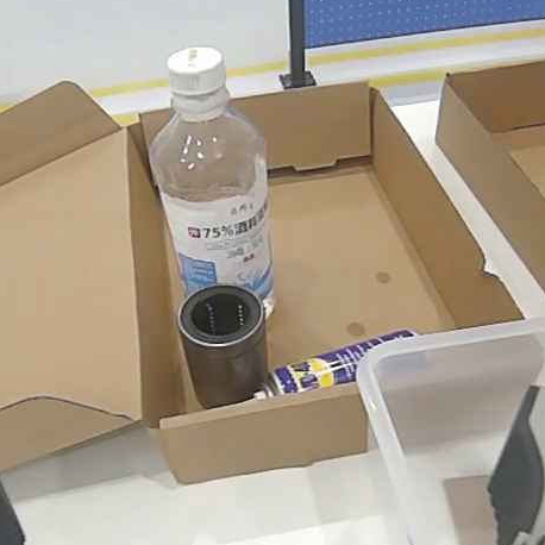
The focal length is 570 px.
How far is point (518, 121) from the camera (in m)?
0.534
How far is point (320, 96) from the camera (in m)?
0.488
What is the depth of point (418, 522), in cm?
22.2
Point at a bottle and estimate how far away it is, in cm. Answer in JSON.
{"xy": [211, 152], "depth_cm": 30.9}
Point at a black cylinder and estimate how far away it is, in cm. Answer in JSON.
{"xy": [221, 323], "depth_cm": 35.0}
